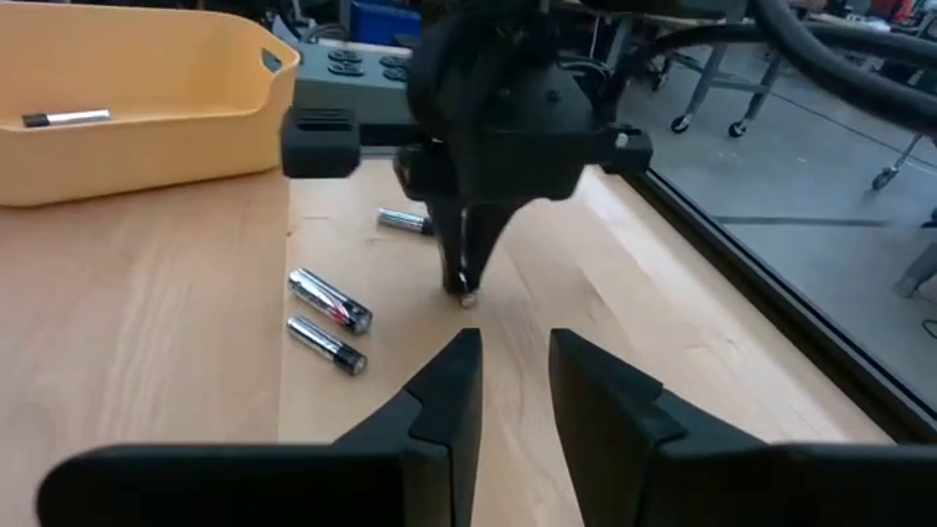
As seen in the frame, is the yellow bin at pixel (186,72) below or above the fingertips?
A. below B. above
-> B
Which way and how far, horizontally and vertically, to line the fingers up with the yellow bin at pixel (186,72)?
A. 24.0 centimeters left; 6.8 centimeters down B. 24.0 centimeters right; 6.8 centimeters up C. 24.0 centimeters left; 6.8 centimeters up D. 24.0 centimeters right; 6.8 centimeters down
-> C
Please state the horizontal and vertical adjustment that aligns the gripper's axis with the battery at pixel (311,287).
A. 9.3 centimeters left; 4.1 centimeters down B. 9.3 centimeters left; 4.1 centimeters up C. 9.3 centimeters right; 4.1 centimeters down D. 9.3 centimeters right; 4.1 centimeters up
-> A
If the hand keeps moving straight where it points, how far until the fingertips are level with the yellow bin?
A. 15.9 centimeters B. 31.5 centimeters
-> B
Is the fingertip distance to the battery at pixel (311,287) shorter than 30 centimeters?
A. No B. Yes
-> B
